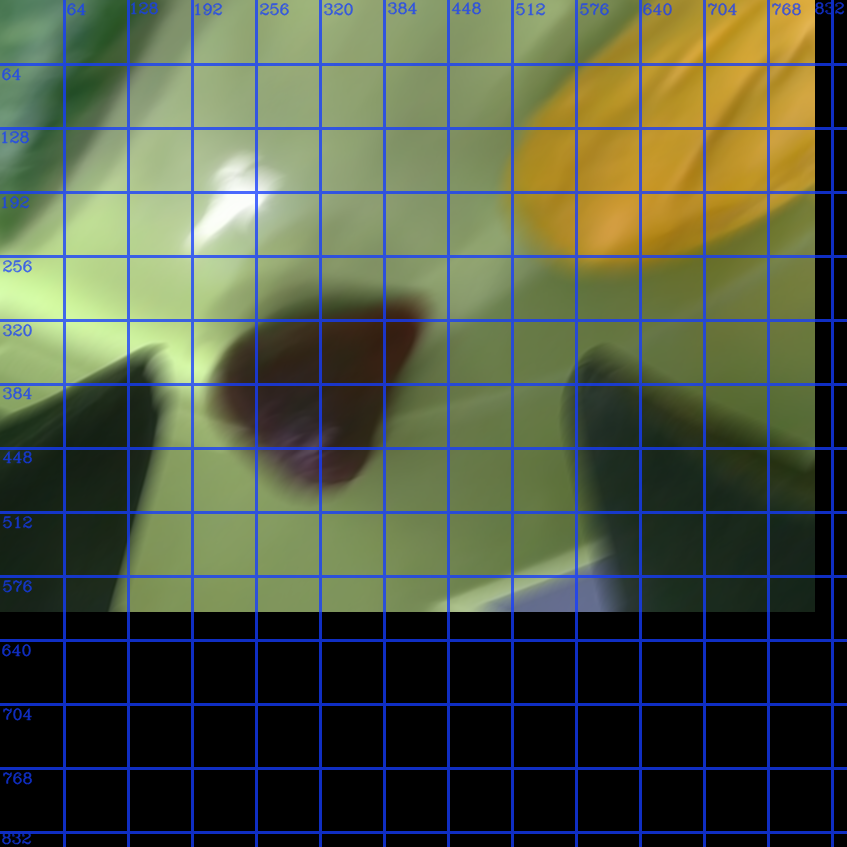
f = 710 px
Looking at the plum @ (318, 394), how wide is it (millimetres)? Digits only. 47
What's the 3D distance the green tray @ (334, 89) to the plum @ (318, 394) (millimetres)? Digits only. 78
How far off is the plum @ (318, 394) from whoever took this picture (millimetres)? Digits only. 188
